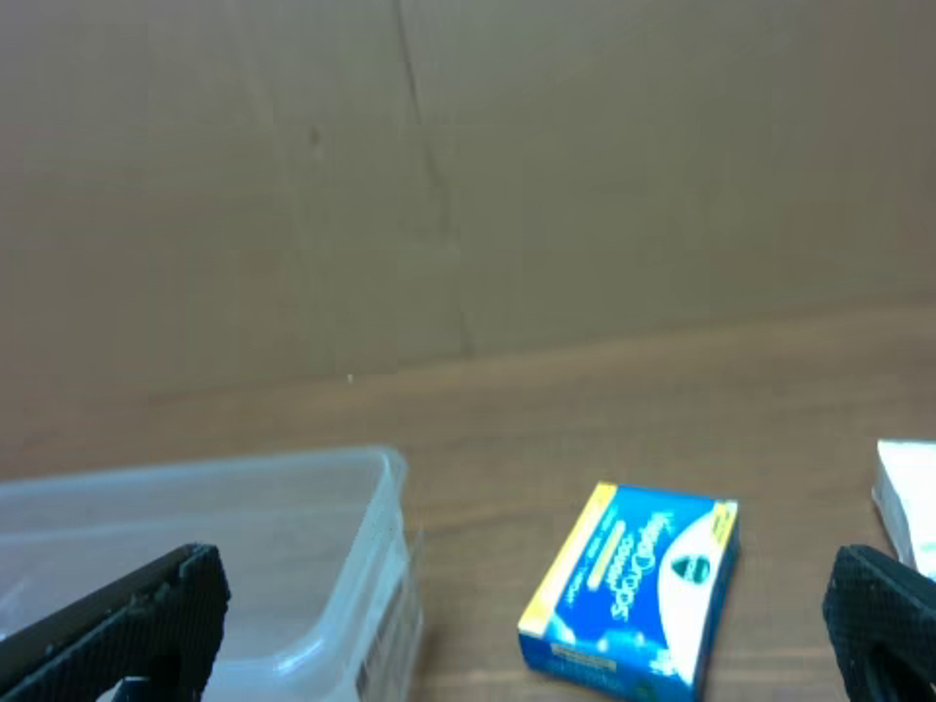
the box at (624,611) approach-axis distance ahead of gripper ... 0.142 metres
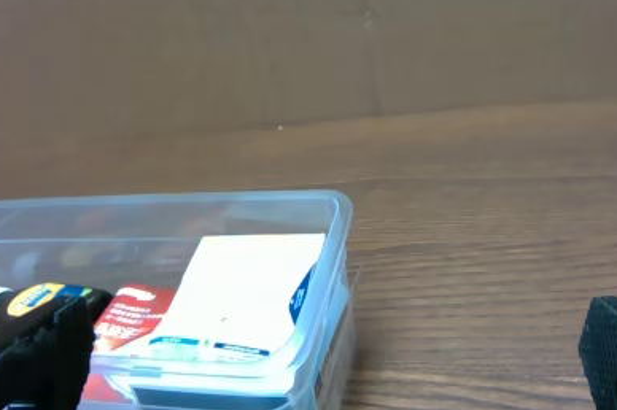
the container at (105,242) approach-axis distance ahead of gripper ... 0.235 metres
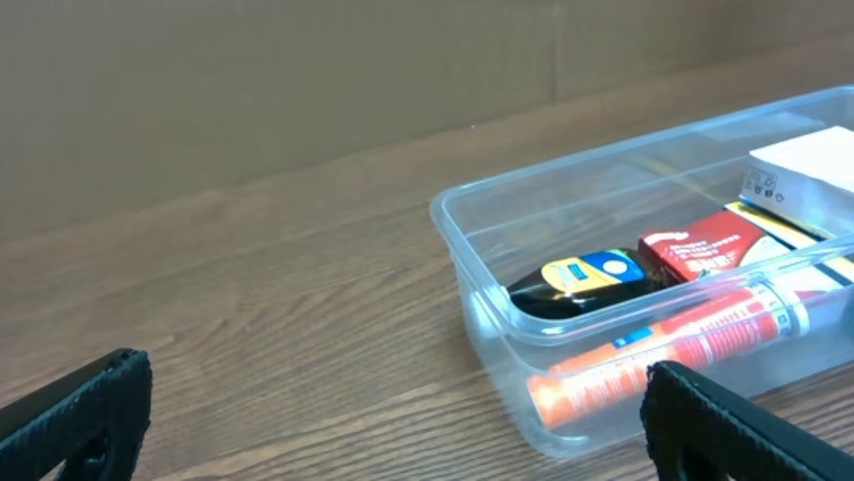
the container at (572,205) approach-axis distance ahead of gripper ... 0.225 metres
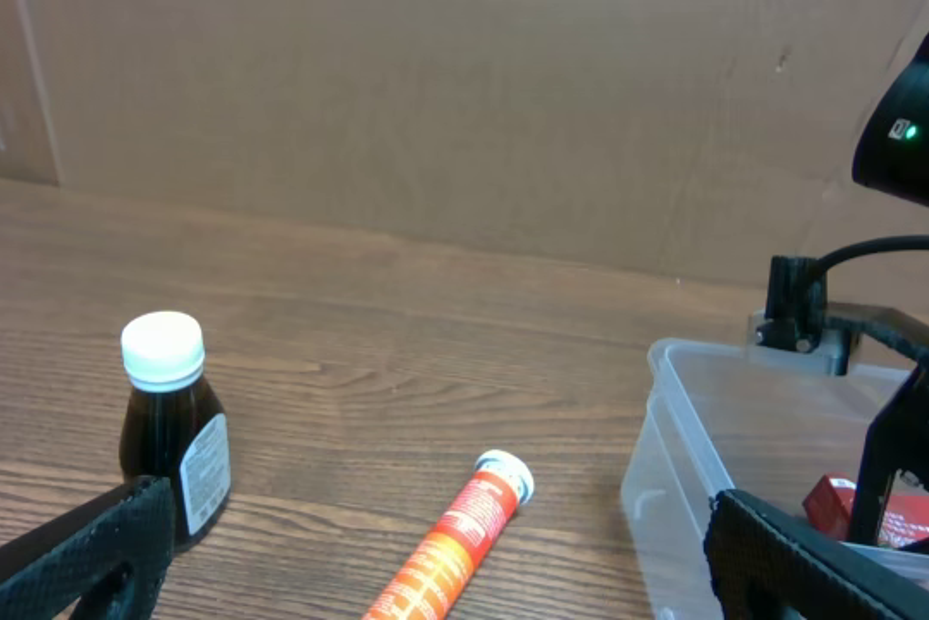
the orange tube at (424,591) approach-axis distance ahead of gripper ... 0.084 metres
